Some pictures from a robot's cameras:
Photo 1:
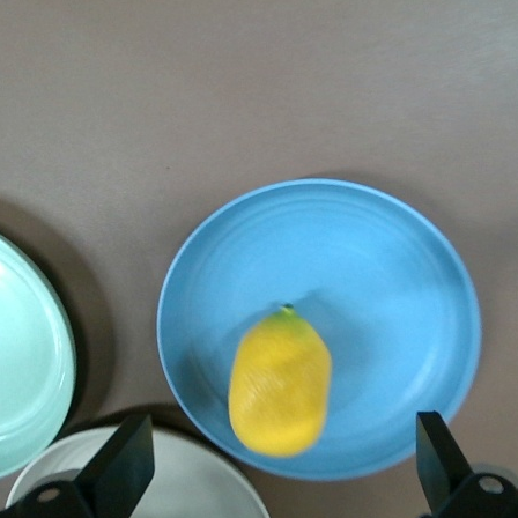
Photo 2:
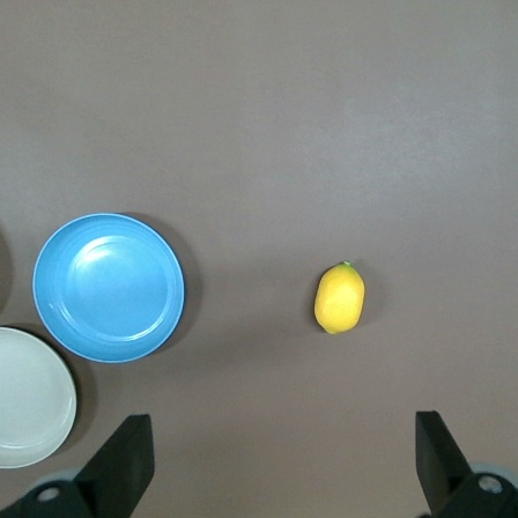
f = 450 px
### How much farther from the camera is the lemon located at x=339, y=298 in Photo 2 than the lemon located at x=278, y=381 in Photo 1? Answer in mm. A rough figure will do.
292 millimetres

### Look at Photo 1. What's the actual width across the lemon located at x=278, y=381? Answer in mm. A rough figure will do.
57 millimetres

